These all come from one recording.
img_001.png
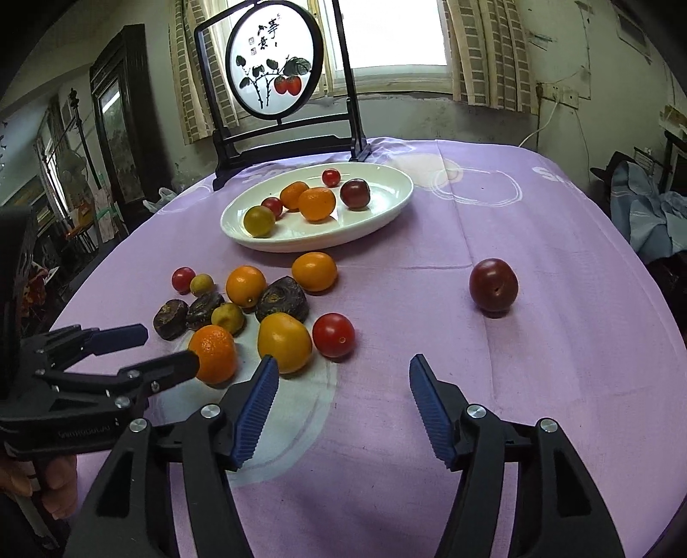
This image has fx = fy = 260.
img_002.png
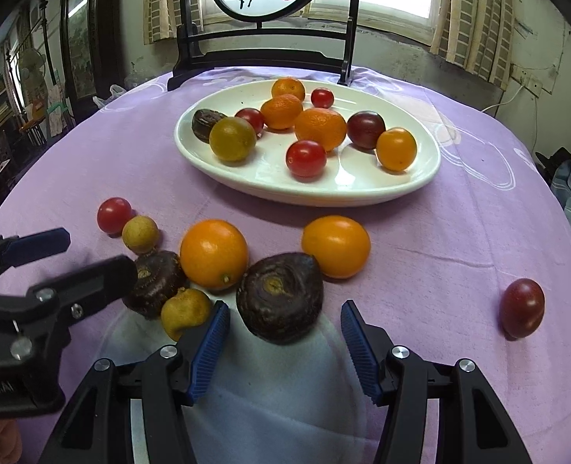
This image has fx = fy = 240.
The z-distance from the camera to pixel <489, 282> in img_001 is 172mm.
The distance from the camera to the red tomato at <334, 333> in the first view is 169mm.
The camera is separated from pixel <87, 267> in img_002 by 69mm.
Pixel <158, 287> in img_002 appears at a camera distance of 111mm.
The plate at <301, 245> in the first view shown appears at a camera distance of 244mm.
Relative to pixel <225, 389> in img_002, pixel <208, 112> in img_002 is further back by 106mm.
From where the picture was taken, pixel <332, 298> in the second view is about 130mm away.
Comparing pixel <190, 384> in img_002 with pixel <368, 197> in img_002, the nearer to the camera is pixel <190, 384> in img_002.
